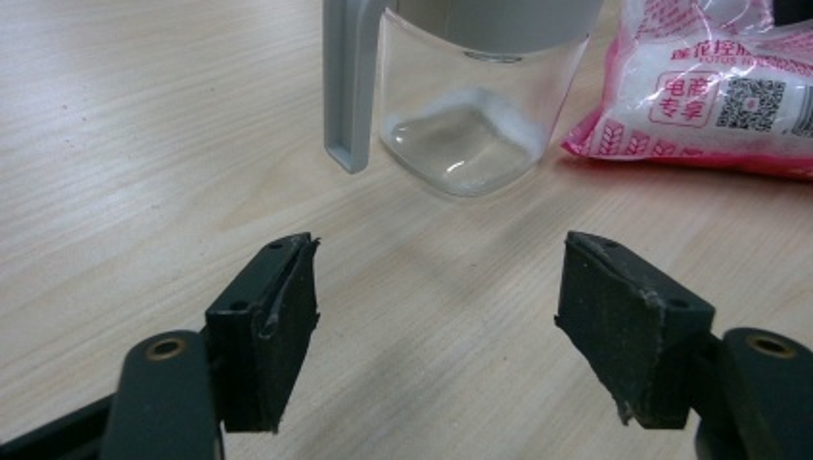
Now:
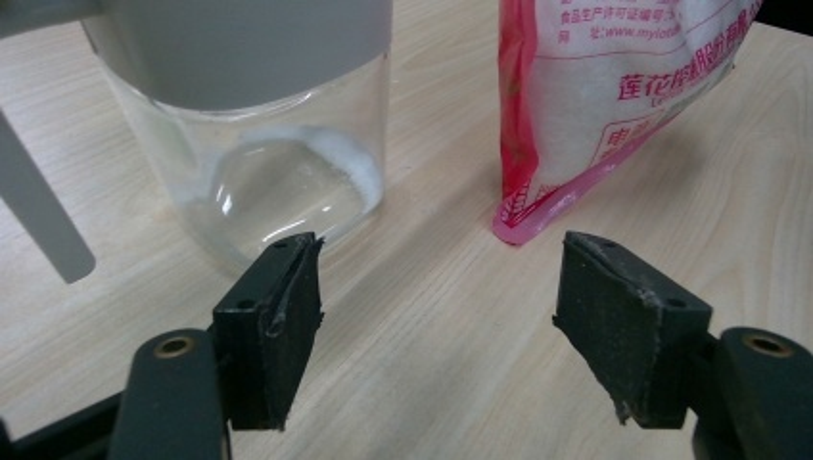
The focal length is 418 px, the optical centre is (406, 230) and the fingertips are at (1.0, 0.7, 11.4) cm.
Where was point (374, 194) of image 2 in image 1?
[538, 149]
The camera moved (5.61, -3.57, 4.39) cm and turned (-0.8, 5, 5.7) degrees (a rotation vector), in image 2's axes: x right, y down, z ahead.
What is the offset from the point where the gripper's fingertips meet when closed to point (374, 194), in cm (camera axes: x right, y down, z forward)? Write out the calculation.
In image 1: (538, 149)
Lens distortion: small
Without the rotation = (538, 149) rotated by (0.8, -5, -5.7) degrees = (491, 134)
Parallax in x = 491 - 374 = 117 px
Pixels from centre = 491 - 406 = 85 px
Depth = (focal length × move right - pixels from centre × move ahead) / parallax = (418 × 5.61 - 85 × 4.39) / 117 = (2344.98 - 373.15) / 117 = 1971.83 / 117 = 16.9 cm
Right of the camera = (x - centre x) × depth / focal length = (374 - 406) × 16.9 / 418 = -1.3 cm
Down from the camera = (y - centre y) × depth / focal length = (194 - 230) × 16.9 / 418 = -1.5 cm
Offset = (right, down, depth) - fingertips = (-1.3, -1.5, 16.9) - (1.0, 0.7, 11.4) = (-2.3, -2.2, 5.5) cm
Between the fingers? no
